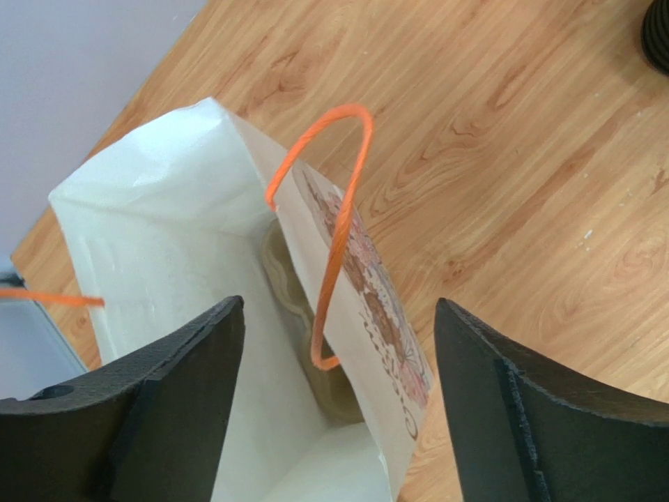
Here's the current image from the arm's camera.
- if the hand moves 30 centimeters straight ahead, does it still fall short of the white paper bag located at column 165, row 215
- No.
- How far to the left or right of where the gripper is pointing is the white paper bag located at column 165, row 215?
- 4.9 inches to the left.
